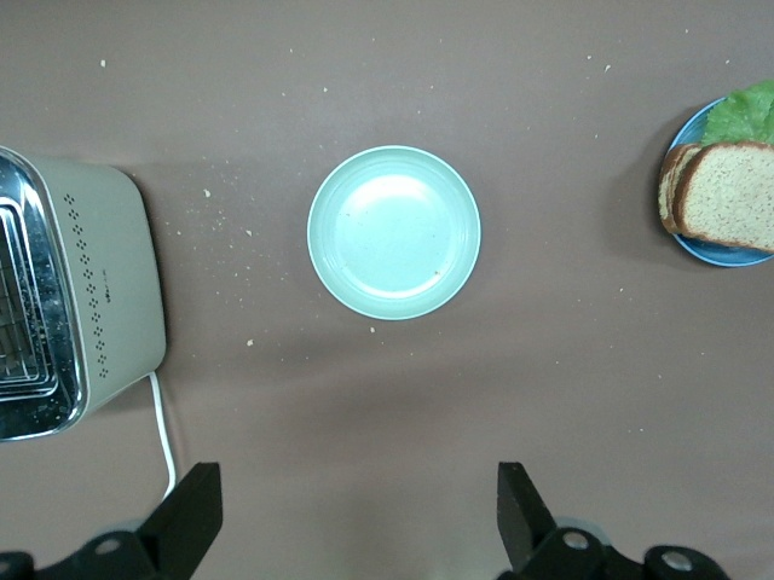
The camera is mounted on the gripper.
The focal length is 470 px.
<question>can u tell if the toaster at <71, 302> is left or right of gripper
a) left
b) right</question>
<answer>a)</answer>
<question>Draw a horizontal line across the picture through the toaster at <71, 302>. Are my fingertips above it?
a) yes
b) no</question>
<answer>b)</answer>
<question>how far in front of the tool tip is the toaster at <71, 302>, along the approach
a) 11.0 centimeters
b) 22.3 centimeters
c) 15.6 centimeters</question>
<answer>b)</answer>
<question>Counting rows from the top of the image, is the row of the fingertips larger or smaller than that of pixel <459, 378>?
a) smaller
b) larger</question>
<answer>b)</answer>
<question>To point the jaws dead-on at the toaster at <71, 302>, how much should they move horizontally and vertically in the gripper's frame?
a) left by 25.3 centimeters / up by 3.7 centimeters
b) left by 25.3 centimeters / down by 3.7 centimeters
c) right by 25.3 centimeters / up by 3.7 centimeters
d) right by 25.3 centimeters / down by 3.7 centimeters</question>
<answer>a)</answer>
